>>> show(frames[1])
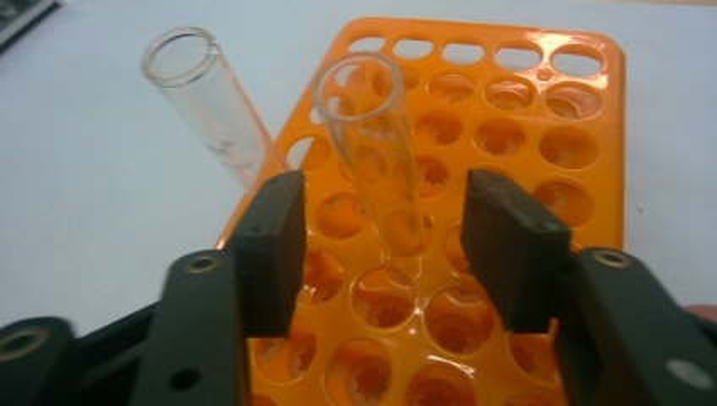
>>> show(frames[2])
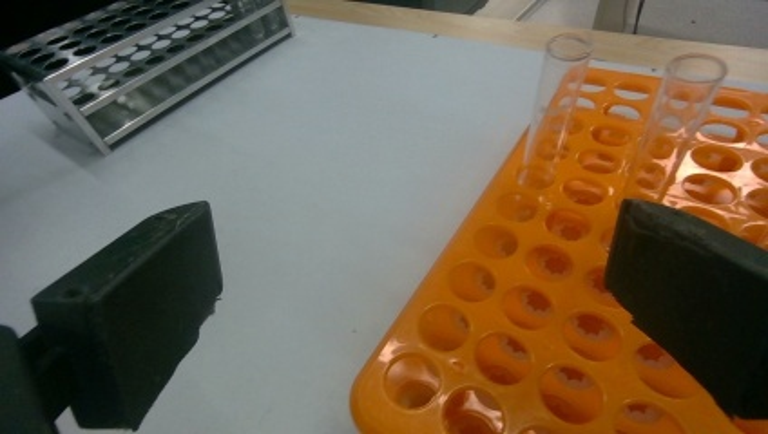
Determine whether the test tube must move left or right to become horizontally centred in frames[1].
right

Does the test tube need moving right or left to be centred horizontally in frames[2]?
left

